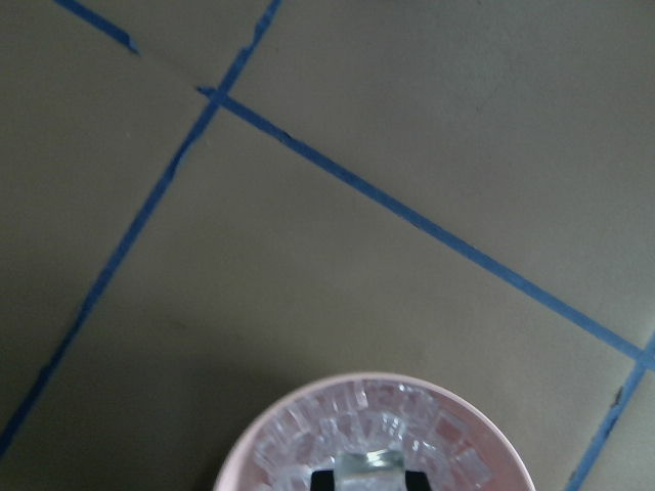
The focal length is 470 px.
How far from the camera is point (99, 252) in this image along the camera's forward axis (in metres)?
0.383

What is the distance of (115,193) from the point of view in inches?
15.12

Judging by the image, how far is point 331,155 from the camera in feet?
1.270

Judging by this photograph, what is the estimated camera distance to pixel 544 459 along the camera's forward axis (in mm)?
380

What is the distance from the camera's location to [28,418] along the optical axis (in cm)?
37.8

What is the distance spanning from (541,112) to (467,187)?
8.8cm

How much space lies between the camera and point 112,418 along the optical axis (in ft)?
1.244

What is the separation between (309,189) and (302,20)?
14.0cm

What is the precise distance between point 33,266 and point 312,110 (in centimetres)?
25.9

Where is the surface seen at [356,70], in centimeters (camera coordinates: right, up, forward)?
(2.3, 14.3, 38.9)

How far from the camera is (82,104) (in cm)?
38.6

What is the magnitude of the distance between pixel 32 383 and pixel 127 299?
102mm

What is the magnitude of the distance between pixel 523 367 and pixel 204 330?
0.260 meters

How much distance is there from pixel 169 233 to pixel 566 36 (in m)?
0.366

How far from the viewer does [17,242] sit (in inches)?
15.05

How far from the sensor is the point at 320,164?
15.23 inches

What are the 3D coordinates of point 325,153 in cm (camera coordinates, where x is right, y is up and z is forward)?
(-0.2, 7.4, 38.7)

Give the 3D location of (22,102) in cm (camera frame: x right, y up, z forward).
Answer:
(-25.1, 11.6, 38.6)
